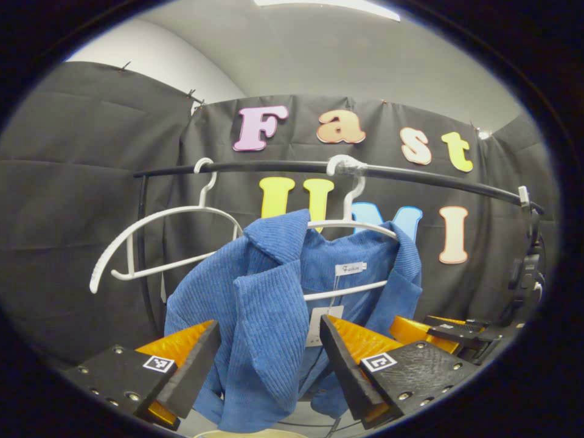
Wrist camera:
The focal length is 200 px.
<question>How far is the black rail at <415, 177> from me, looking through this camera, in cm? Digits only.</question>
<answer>22.0</answer>
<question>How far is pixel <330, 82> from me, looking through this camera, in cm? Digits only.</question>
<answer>194.4</answer>
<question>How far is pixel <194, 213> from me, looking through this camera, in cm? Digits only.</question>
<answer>90.6</answer>
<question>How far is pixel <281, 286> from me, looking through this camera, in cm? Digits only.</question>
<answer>14.2</answer>
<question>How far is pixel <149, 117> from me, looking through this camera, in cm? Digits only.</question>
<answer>75.8</answer>
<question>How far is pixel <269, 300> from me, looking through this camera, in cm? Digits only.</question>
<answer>13.4</answer>
